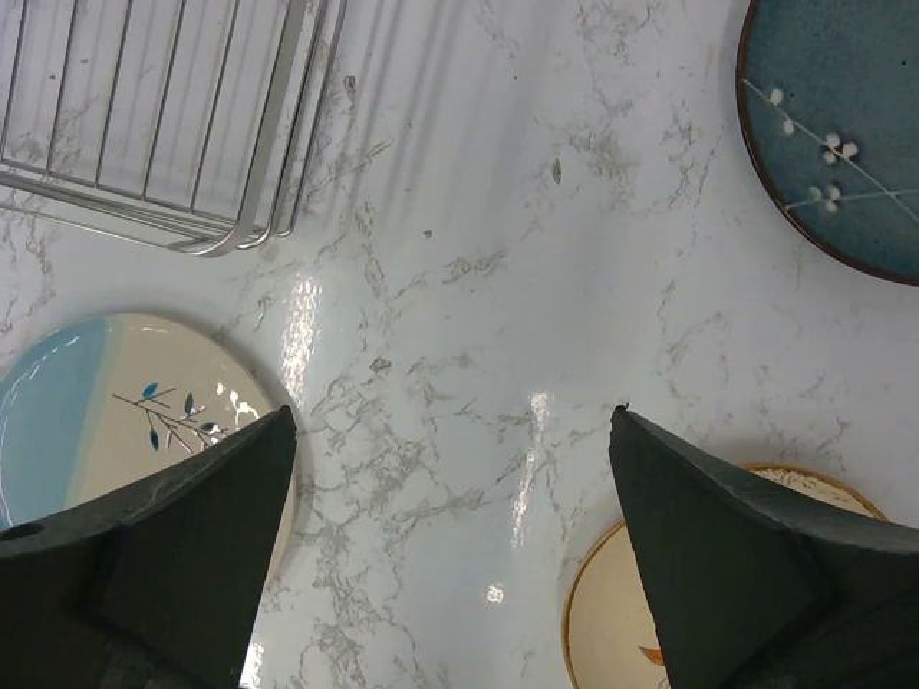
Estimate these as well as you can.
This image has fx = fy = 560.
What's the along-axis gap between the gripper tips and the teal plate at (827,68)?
Approximately 217 mm.
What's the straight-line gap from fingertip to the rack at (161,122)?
Approximately 300 mm.
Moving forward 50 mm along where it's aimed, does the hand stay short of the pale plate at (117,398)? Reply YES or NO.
YES.
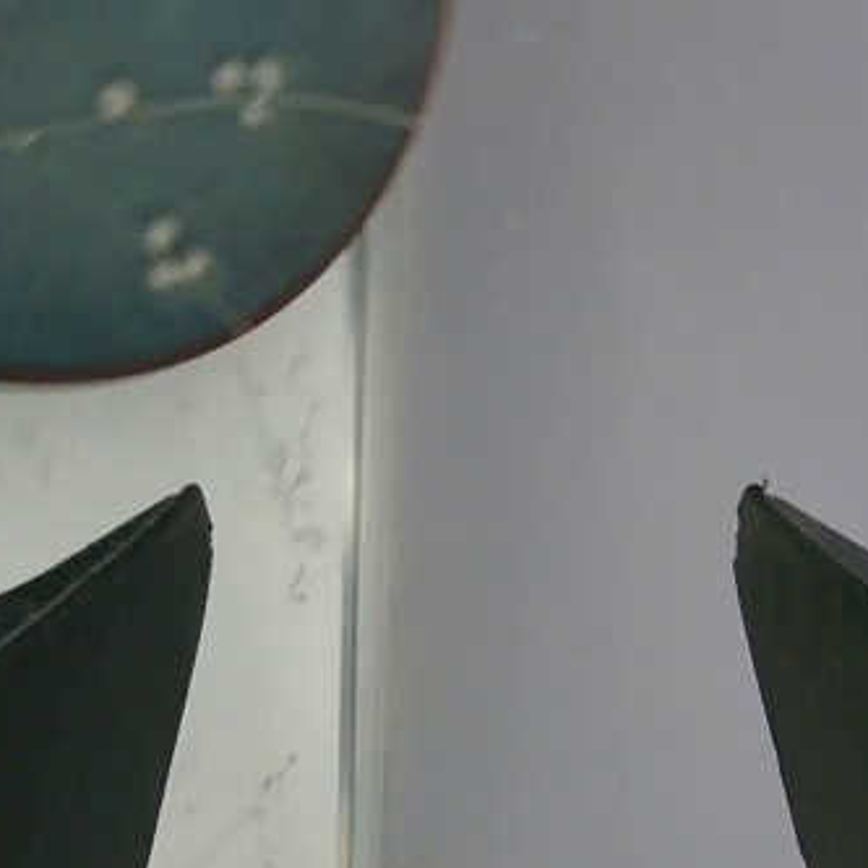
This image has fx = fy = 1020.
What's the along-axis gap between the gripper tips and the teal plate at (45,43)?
Approximately 103 mm.
